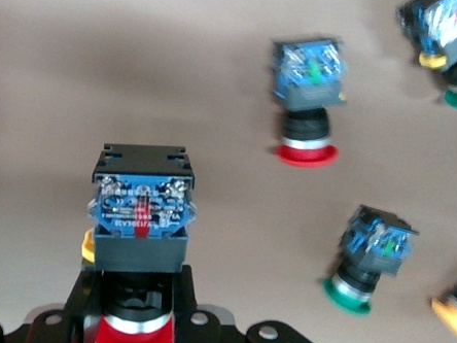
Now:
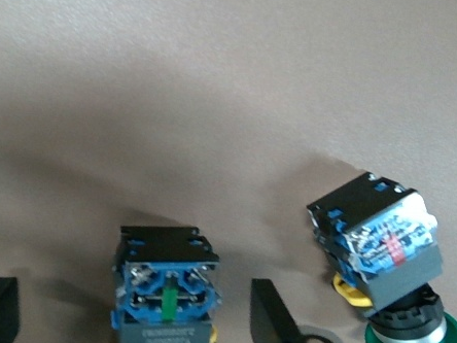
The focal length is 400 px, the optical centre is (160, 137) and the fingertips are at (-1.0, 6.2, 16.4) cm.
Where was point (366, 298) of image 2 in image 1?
[441, 58]
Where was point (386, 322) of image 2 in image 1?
out of view
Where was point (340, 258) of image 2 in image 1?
[422, 38]
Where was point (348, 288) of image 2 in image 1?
[429, 59]
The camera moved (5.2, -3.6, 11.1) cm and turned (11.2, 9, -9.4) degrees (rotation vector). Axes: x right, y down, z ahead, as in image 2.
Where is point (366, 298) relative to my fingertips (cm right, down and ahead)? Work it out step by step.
Same point in image 1: (441, 58)
Lens distortion: small
With the camera's turn undone = (441, 58) rotated by (-11.2, -9, 9.4) degrees = (356, 178)
Disparity in y = 178 - 298 = -120 px
Pixels from centre = 178 - 137 = 41 px
Depth = (focal length × move down - pixels from centre × move ahead) / disparity = (400 × (-3.6) - 41 × 11.1) / (-120) = (-1440 - 455.1) / (-120) = -1895.1 / (-120) = 15.8 cm
Right of the camera = (x - centre x) × depth / focal length = (366 - 160) × 15.8 / 400 = 8.1 cm
Down from the camera = (y - centre y) × depth / focal length = (298 - 137) × 15.8 / 400 = 6.4 cm
From the fingertips = (right, down, depth) - fingertips = (8.1, 6.4, 15.8) - (-1.0, 6.2, 16.4) = (9.1, 0.2, -0.6) cm
Between the fingers? no
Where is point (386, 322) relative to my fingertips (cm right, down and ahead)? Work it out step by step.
Same point in image 1: out of view, so can't triangulate
Depth ≈ 16.4 cm
Right of the camera ≈ 9.4 cm
Down from the camera ≈ 7.7 cm
From the fingertips = (right, down, depth) - fingertips = (9.4, 7.7, 16.4) - (-1.0, 6.2, 16.4) = (10.4, 1.5, 0.0) cm
Between the fingers? no
